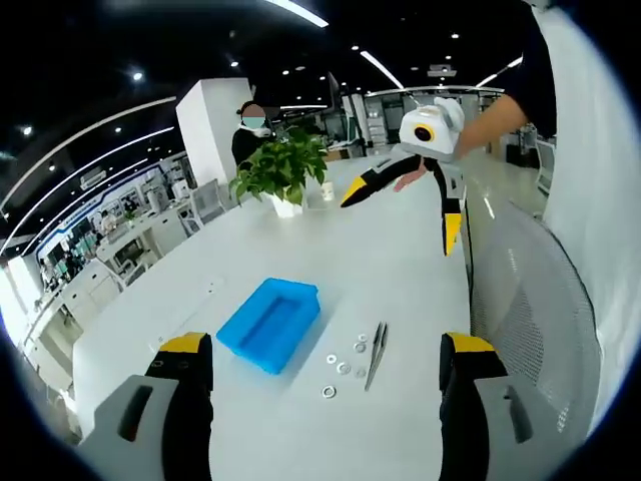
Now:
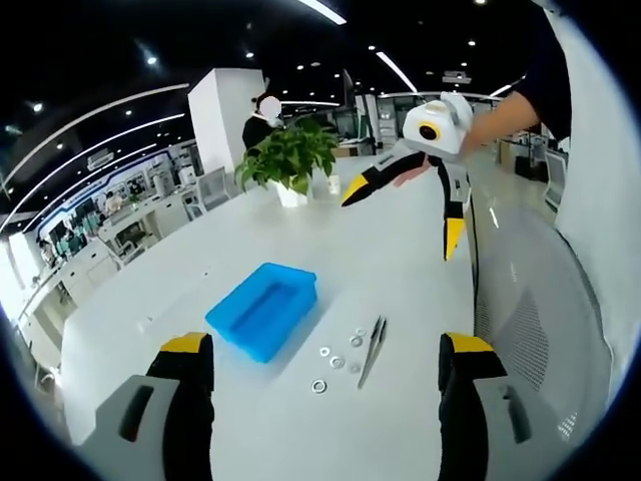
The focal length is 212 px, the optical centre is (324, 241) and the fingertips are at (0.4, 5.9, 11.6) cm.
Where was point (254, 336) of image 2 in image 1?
[264, 349]
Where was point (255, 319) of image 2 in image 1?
[263, 333]
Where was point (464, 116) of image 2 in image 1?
[455, 116]
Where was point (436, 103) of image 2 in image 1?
[429, 107]
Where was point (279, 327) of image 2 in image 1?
[287, 339]
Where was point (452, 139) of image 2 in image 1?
[446, 140]
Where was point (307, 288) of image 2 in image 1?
[310, 300]
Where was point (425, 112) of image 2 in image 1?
[418, 115]
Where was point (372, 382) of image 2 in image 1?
[377, 385]
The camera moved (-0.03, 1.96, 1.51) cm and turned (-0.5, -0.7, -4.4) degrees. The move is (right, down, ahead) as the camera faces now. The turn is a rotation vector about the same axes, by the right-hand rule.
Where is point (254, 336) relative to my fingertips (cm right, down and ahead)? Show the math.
In image 1: (264, 349)
Lens distortion: too large to triangulate
Depth by eye ≈ 30.4 cm
Right of the camera ≈ -11.3 cm
Down from the camera ≈ 15.2 cm
From the fingertips = (right, down, depth) − fingertips = (-11.3, 15.2, 30.4) − (0.4, 5.9, 11.6) = (-11.7, 9.3, 18.8) cm
Between the fingers? no
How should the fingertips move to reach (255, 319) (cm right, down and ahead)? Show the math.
In image 1: (263, 333)
Lens distortion: small
Without the rotation = (263, 333) rotated by (0.5, 0.7, 4.4) degrees = (259, 326)
Parallax in y = 326 − 319 = 7 px, too small to triangulate
Depth by eye ≈ 33.8 cm
Right of the camera ≈ -12.0 cm
Down from the camera ≈ 13.5 cm
From the fingertips = (right, down, depth) − fingertips = (-12.0, 13.5, 33.8) − (0.4, 5.9, 11.6) = (-12.4, 7.6, 22.2) cm
Between the fingers? no
